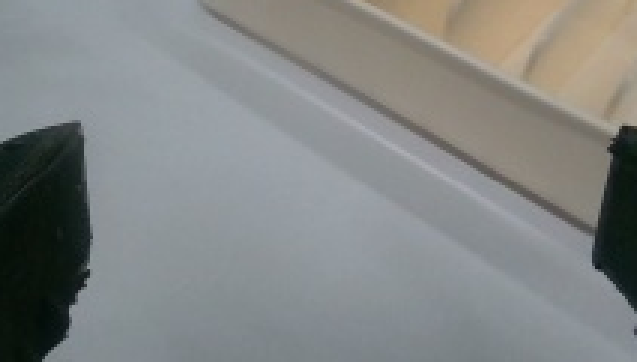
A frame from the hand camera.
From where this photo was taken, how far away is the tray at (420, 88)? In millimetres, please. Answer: approx. 222 mm
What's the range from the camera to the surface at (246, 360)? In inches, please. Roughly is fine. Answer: approx. 7 in
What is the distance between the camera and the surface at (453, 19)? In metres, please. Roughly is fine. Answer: approx. 0.20 m
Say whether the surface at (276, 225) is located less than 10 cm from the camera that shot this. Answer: nope
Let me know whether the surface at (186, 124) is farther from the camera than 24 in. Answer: nope
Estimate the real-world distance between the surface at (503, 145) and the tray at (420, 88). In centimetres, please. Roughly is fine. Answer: approx. 3 cm
